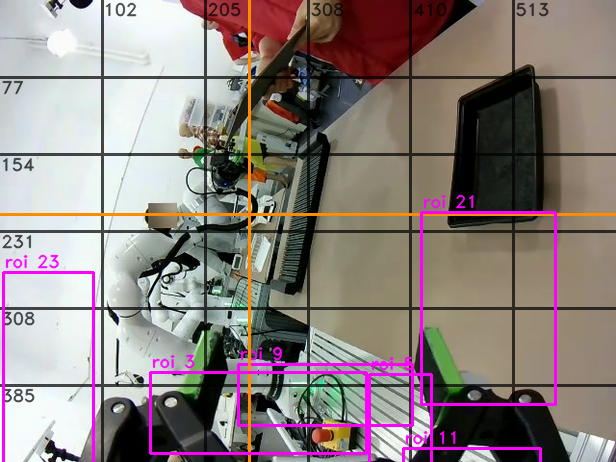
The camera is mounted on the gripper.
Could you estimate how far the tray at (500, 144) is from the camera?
around 37.7 cm
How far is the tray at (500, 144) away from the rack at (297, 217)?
around 75.9 cm
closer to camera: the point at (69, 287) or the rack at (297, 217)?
the rack at (297, 217)
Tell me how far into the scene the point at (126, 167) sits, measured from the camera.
around 490.5 cm
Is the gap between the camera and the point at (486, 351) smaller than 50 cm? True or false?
true
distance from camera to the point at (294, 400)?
around 100.3 cm
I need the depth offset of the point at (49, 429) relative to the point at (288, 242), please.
around 155.5 cm
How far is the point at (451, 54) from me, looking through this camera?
around 51.2 cm
